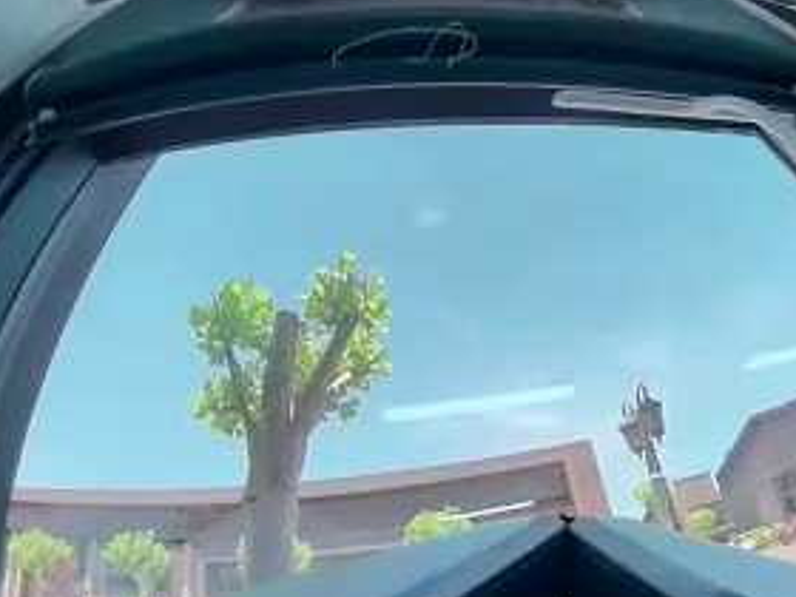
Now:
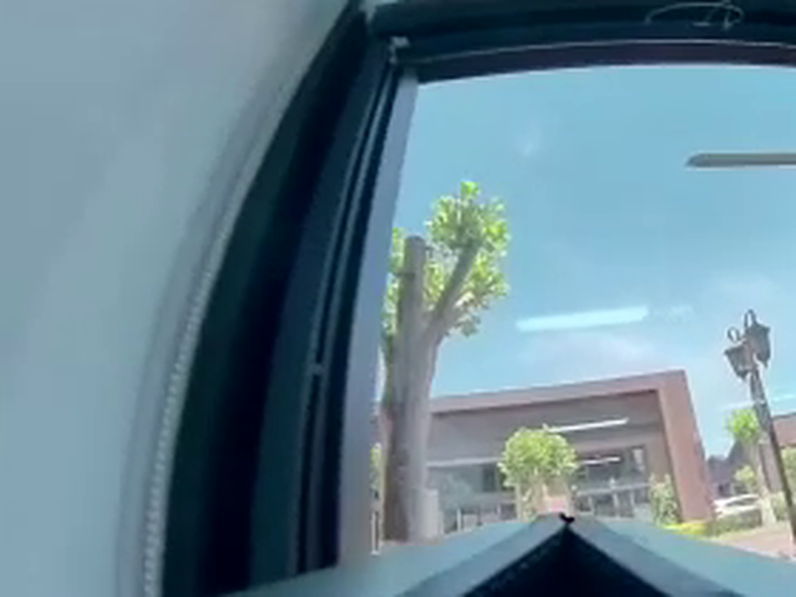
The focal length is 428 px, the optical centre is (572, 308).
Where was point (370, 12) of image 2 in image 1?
[41, 77]
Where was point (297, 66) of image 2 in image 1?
out of view
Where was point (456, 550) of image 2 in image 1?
on the gripper
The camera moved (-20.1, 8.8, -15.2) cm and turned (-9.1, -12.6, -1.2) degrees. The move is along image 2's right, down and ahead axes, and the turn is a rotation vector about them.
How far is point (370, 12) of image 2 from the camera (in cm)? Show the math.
Same point in image 1: (41, 77)
Lens distortion: too large to triangulate
Depth: about 41.3 cm
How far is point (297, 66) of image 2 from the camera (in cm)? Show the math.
Same point in image 1: out of view, so can't triangulate
Depth: about 32.6 cm
